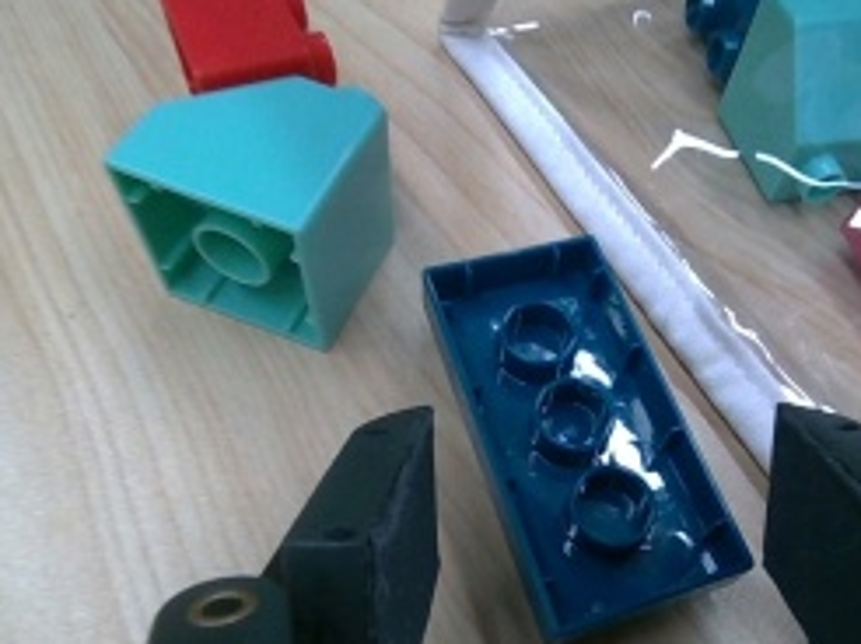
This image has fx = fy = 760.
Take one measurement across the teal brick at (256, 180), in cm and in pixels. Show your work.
Physical size ≈ 4.1 cm
Endpoints: (209, 305), (295, 79)
Apparent size = √((295 − 209)² + (305 − 79)²) = 242 px
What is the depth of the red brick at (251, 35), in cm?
12.3
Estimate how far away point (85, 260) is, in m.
0.136
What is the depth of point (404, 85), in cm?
16.8
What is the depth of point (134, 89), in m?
0.158
